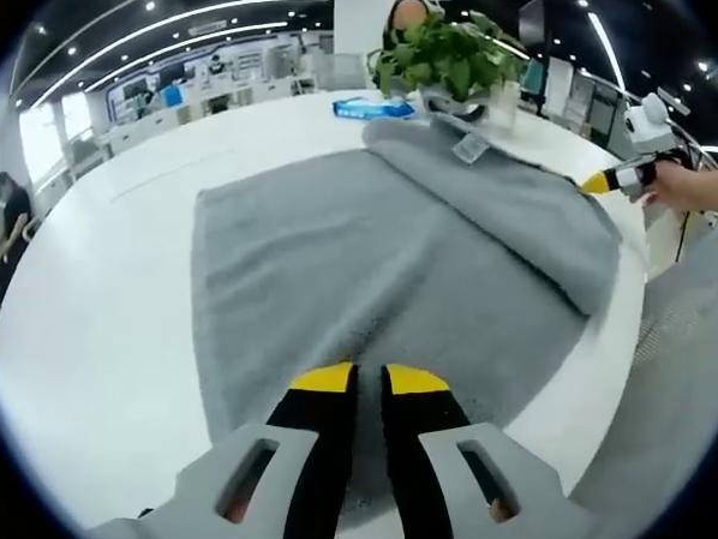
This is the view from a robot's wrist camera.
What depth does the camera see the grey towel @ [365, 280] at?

around 15.4 centimeters

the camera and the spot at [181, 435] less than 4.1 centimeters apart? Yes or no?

no

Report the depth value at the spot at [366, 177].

around 25.0 centimeters

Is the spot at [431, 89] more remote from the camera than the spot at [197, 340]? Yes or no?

yes

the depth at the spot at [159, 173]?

around 34.1 centimeters

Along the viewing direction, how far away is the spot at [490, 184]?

around 22.4 centimeters

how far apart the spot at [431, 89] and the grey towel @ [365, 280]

around 52.0 centimeters

